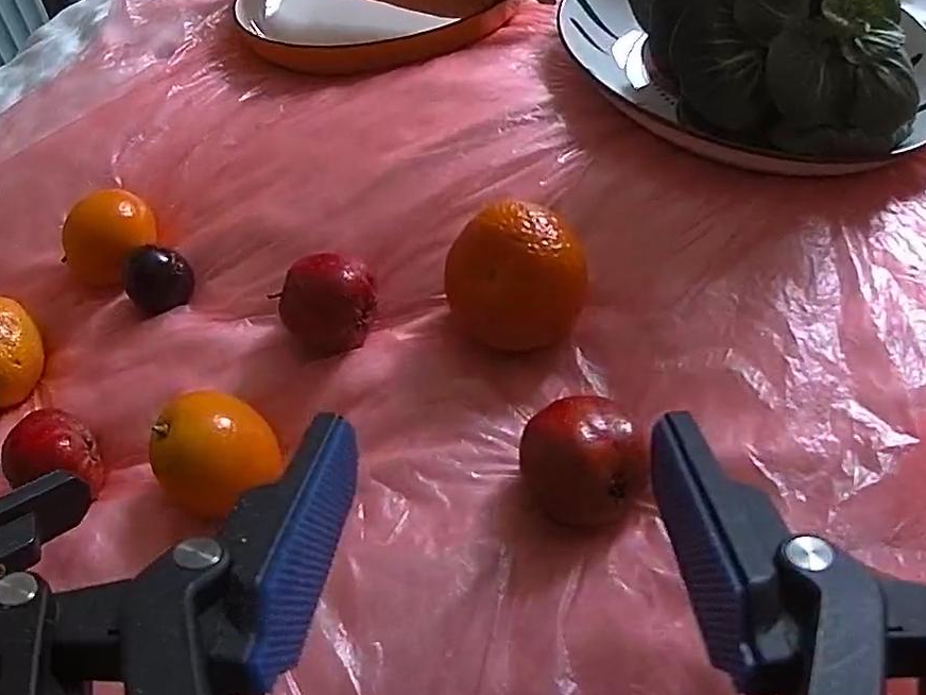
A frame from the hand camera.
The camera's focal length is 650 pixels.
the depth at the red apple at pixel column 47, row 442? Use inches. Reply in plain English.
6.2 inches from the camera.
Planning a pinch grasp: is the glossy red fruit at pixel column 584, row 452 narrower than the 0.6 inches finger gap? (Y/N)
N.
